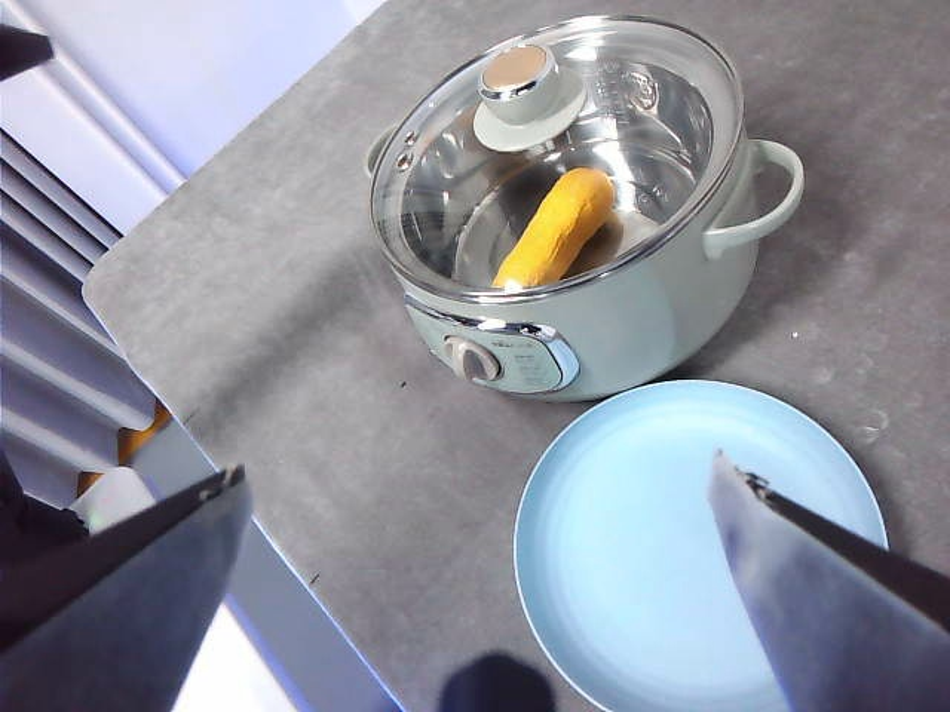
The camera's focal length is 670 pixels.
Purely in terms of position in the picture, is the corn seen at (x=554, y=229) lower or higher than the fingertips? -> Higher
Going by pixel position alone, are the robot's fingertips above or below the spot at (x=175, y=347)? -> Below
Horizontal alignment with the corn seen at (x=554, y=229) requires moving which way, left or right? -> Right
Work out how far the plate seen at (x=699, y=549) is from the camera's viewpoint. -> 38cm
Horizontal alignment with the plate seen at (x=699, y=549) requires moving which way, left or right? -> Right
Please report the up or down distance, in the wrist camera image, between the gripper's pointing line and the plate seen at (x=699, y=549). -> Down by 17cm
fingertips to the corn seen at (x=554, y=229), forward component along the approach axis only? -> 33cm
